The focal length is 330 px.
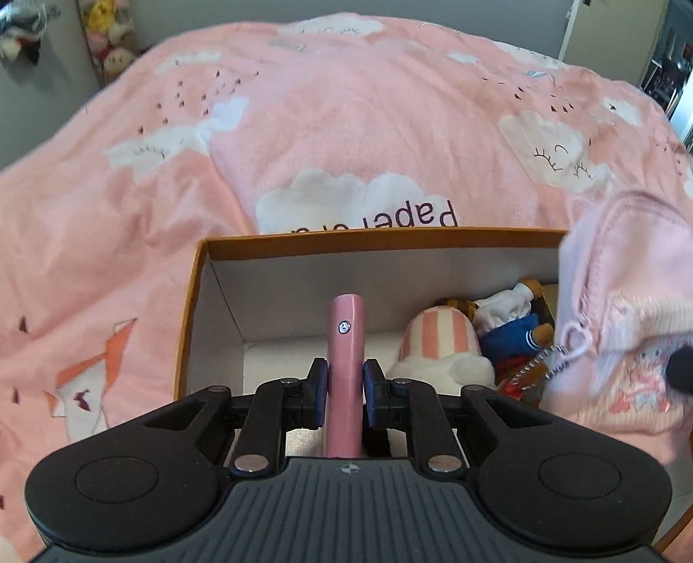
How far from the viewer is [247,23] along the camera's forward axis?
25.85 inches

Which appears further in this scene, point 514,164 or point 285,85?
point 285,85

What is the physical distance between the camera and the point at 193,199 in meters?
0.273

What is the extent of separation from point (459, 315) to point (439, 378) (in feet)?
0.169

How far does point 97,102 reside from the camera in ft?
1.404

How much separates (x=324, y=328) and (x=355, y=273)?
64mm

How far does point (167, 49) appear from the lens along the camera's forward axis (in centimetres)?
58.5

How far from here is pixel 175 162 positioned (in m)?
0.293

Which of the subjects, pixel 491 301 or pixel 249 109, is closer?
pixel 491 301

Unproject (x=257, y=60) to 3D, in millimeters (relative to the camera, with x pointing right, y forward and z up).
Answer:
(-168, 499, 417)

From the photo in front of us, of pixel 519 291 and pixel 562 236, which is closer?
pixel 562 236

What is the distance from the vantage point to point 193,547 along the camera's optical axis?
1.40 inches

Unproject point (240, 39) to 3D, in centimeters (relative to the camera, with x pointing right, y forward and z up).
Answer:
(-25.3, 59.2, 57.5)

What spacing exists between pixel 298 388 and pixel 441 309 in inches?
5.20

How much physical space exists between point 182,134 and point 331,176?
27.9 centimetres

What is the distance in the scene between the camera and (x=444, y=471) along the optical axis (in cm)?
5.8

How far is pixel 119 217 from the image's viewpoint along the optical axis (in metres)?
0.240

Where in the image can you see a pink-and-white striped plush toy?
(438, 343)
